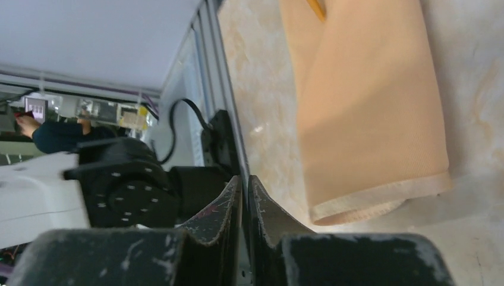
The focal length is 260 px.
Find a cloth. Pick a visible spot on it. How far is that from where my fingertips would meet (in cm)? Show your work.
Where the fingertips would meet: pixel (245, 180), depth ≈ 14.9 cm
Cloth: pixel (371, 139), depth ≈ 13.6 cm
Ahead = object depth - fingertip depth = 13.6 - 14.9 = -1.3 cm
Right of the fingertips ≈ 6.8 cm
Down from the fingertips ≈ -2.3 cm
Total distance = √(ahead² + right² + down²) = √((-1.3)² + 6.8² + (-2.3)²) = 7.3 cm
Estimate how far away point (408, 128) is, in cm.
12.2
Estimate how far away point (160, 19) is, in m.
0.43
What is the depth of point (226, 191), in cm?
11.5
